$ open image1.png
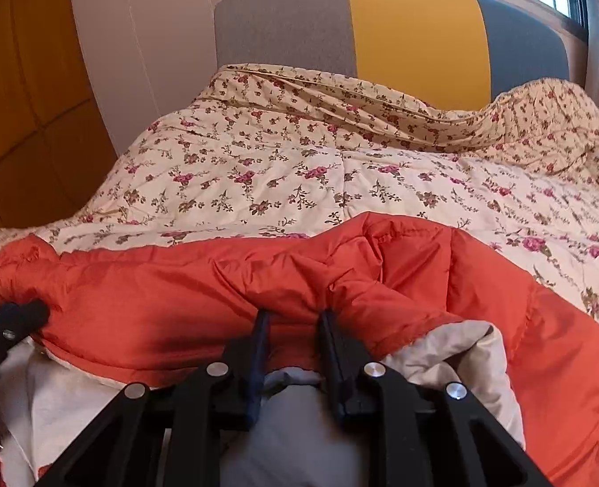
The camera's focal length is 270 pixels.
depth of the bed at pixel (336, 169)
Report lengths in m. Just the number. 0.348
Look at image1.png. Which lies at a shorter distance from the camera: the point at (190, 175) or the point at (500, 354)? point at (500, 354)
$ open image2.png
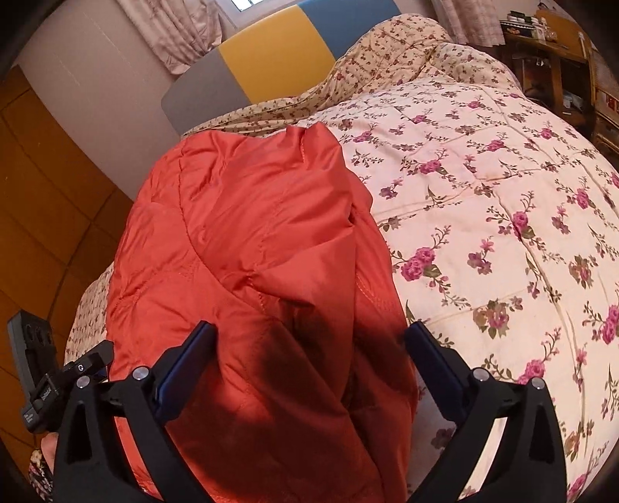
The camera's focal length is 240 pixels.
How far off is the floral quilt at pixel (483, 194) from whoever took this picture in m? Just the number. 0.166
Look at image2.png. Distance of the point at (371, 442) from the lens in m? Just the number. 0.087
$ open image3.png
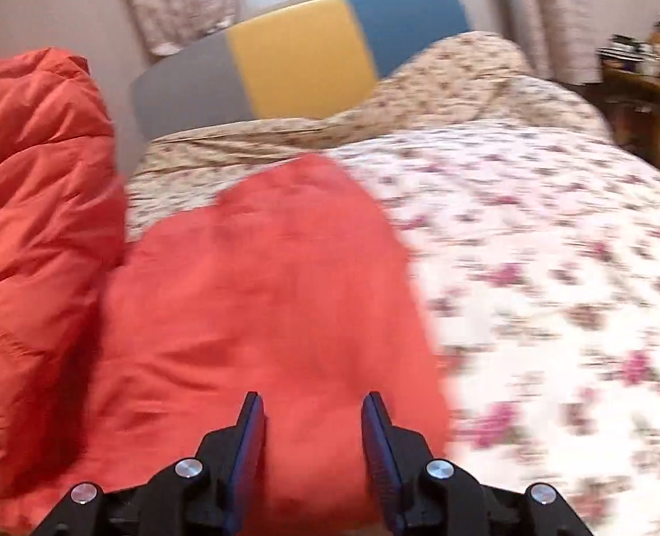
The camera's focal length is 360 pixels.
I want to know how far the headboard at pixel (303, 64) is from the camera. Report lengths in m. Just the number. 0.949
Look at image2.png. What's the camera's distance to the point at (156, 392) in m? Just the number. 0.058
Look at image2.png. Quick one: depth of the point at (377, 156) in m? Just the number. 0.259
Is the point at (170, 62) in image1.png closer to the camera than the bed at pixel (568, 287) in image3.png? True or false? false
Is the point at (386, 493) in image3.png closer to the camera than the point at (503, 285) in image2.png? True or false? true
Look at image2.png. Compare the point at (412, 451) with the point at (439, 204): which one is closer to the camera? point at (412, 451)
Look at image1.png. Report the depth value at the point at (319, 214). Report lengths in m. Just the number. 0.289
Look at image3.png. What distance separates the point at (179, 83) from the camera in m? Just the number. 0.961
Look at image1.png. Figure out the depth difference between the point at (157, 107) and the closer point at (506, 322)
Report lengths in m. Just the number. 1.000
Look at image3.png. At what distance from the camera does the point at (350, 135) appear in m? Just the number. 0.956
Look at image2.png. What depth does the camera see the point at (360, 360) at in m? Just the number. 0.112
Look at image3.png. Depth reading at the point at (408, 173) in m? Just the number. 0.415
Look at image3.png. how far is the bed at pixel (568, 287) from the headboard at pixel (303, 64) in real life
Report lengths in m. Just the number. 1.002
